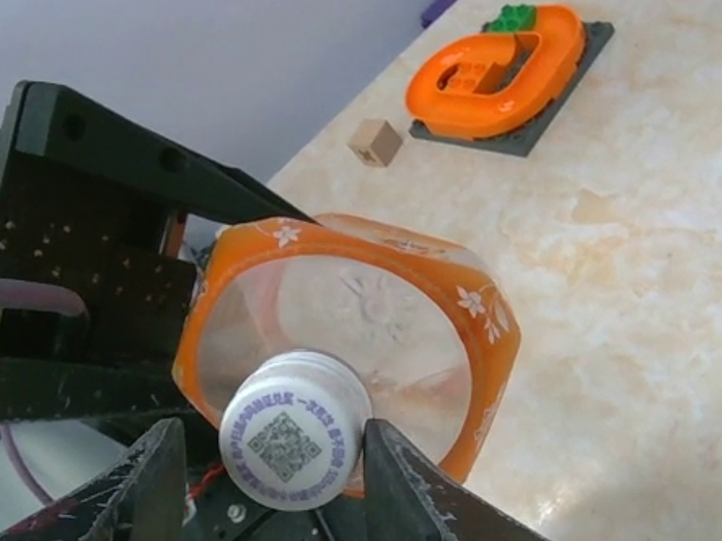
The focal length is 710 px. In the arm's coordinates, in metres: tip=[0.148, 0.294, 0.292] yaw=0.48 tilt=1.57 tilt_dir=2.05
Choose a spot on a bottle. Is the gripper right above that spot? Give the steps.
Bottle: at (347, 328)
Spot straight below the gripper: (275, 431)
Gap right in the picture ≈ 0.004 m
Gap up in the picture ≈ 0.045 m
Picture right, in the arm's axes = (cos(yaw), sin(yaw)) = (cos(0.48), sin(0.48)) = (0.887, 0.462)
Picture up, in the arm's axes = (-sin(yaw), cos(yaw)) = (-0.462, 0.887)
Move = gap right × picture right + gap up × picture up = 0.004 × (0.887, 0.462) + 0.045 × (-0.462, 0.887) = (-0.017, 0.042) m
Target = tip + move = (0.148, 0.294) + (-0.017, 0.042) = (0.131, 0.336) m
Distance to move = √((-0.017)² + 0.042²) = 0.045 m
Lined up (within 0.02 m)? 0.045 ≥ 0.02, so no
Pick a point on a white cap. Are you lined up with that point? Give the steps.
White cap: at (295, 414)
Spot straight below the gripper: (275, 431)
Gap right in the picture ≈ 0.008 m
Gap up in the picture ≈ -0.002 m
Picture right, in the arm's axes = (cos(yaw), sin(yaw)) = (cos(0.48), sin(0.48)) = (0.887, 0.462)
Picture up, in the arm's axes = (-sin(yaw), cos(yaw)) = (-0.462, 0.887)
Move = gap right × picture right + gap up × picture up = 0.008 × (0.887, 0.462) + (-0.002) × (-0.462, 0.887) = (0.008, 0.002) m
Target = tip + move = (0.148, 0.294) + (0.008, 0.002) = (0.156, 0.296) m
Distance to move = √(0.008² + 0.002²) = 0.008 m
Lined up (within 0.02 m)? 0.008 < 0.02, so yes
